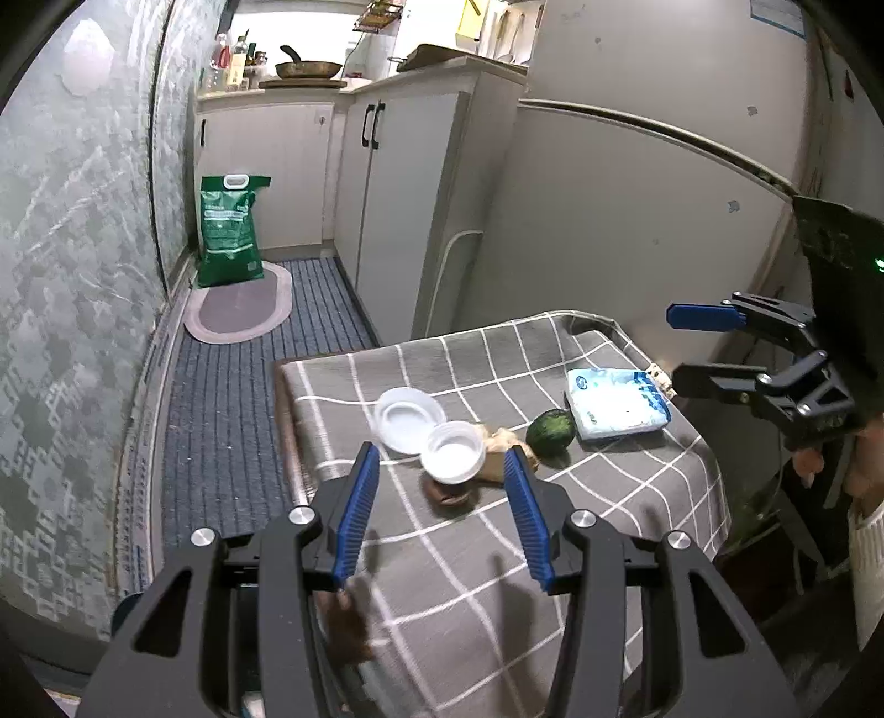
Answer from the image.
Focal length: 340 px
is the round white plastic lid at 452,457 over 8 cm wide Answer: Nope.
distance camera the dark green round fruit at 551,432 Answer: About 18.8 cm from the camera.
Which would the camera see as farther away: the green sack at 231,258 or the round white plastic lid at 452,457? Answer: I think the green sack.
